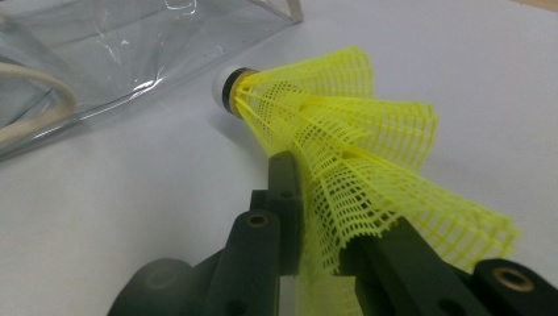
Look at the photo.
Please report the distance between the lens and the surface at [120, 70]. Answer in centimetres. 21.1 cm.
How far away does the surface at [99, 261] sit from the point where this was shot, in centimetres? 12.4 cm.
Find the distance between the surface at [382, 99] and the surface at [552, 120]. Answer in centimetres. 9.0 cm.
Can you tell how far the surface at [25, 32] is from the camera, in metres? 0.259 m.
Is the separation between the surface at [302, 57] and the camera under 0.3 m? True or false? True.
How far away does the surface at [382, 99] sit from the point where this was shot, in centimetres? 17.7 cm.
